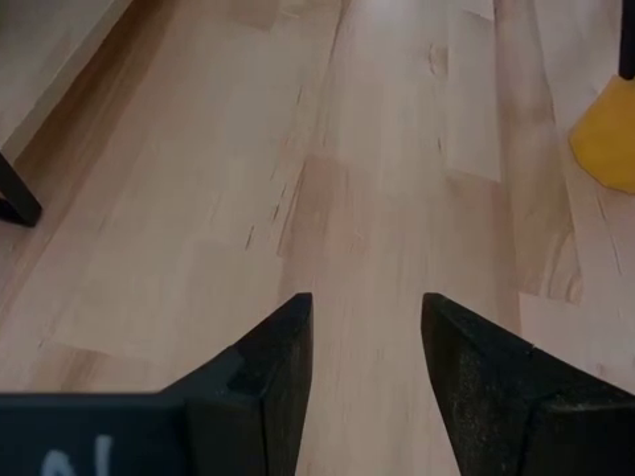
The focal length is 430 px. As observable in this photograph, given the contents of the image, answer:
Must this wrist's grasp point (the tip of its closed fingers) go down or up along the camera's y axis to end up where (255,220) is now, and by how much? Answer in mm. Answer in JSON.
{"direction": "up", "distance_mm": 30}

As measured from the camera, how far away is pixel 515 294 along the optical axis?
0.810ft

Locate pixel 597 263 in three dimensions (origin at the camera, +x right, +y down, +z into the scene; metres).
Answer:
(0.182, 0.017, 0.269)

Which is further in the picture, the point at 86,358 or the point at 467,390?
the point at 86,358

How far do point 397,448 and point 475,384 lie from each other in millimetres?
141

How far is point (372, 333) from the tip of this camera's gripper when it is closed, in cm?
11.6

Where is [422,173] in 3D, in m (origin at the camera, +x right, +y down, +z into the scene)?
(0.069, -0.042, 0.277)

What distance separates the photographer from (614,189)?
11.99 inches

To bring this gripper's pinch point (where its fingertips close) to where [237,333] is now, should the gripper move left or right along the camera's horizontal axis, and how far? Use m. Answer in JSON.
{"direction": "left", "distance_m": 0.053}

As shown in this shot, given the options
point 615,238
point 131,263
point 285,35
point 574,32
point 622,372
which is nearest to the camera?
point 131,263

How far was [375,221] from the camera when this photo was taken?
0.25 meters

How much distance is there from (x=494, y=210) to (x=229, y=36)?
0.22 metres

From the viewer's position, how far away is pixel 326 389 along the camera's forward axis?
20.3 cm

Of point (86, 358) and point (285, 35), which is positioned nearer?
point (86, 358)

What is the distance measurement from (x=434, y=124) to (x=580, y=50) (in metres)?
0.20

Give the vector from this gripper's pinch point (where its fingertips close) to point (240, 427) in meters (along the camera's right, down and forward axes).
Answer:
(-0.023, 0.001, -0.060)

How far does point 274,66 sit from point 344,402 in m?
0.22

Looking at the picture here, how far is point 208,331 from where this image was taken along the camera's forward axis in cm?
20.6

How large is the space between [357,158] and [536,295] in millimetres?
137

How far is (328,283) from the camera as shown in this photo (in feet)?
0.75

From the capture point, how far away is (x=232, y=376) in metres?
0.07

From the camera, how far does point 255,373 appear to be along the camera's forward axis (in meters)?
0.07

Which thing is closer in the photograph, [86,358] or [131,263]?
[86,358]

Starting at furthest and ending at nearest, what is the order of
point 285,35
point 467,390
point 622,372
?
point 285,35 → point 622,372 → point 467,390

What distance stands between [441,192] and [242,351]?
22.5cm

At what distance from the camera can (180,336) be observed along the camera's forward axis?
0.20 m

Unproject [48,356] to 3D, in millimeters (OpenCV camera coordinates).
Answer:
(-117, 52, 189)
